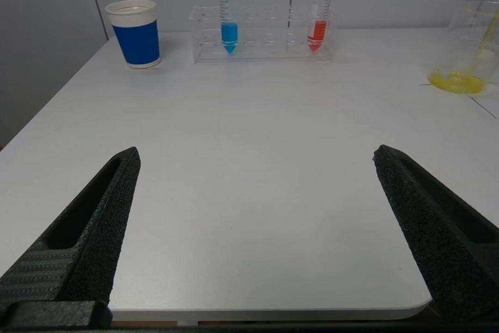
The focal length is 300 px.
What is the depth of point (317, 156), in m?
0.32
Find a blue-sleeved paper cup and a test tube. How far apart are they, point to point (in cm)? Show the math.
Blue-sleeved paper cup: at (132, 14), depth ≈ 43.9 cm
Test tube: at (228, 24), depth ≈ 50.0 cm
Difference across the image ≈ 14.2 cm
Depth difference = 50.0 - 43.9 = 6.1 cm
Distance = √(difference across the image² + depth difference²) = √(14.2² + 6.1²) = 15.5 cm
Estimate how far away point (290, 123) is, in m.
0.37
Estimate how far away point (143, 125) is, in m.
0.38
